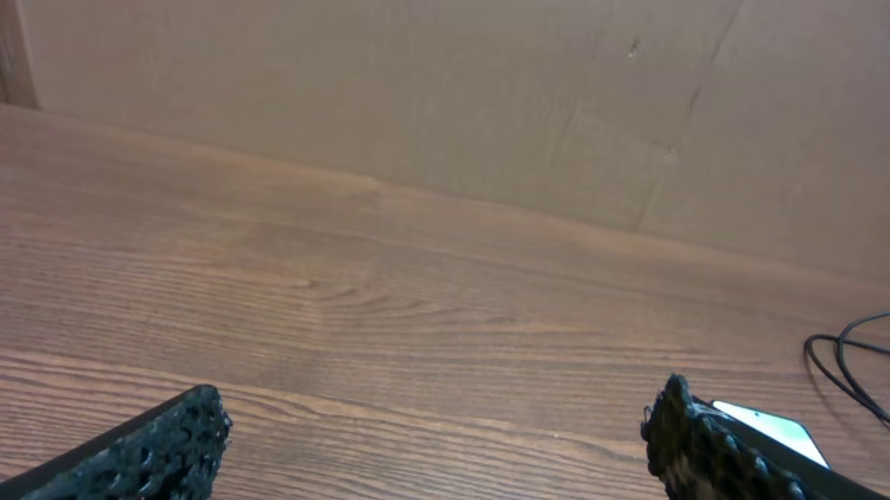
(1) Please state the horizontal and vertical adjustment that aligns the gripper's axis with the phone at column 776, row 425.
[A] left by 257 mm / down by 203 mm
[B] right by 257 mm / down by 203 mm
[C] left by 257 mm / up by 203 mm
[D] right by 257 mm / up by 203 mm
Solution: B
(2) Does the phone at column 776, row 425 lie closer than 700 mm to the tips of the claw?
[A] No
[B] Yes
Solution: B
